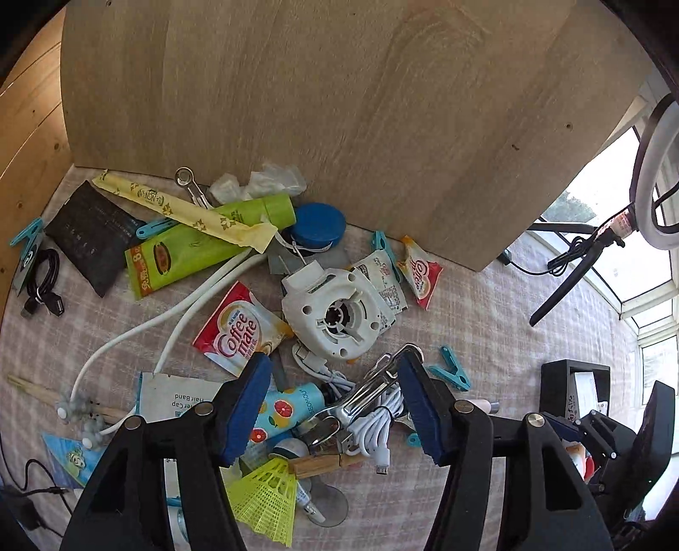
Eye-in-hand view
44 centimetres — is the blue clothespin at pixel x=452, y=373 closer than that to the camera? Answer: Yes.
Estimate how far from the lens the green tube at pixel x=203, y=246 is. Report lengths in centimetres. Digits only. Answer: 18.1
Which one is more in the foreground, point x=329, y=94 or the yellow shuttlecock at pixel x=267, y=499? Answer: yellow shuttlecock at pixel x=267, y=499
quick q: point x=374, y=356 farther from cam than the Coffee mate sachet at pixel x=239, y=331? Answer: Yes.
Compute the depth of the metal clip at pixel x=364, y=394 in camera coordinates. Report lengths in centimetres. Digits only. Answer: 16.9
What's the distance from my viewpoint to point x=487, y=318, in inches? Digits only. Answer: 10.8
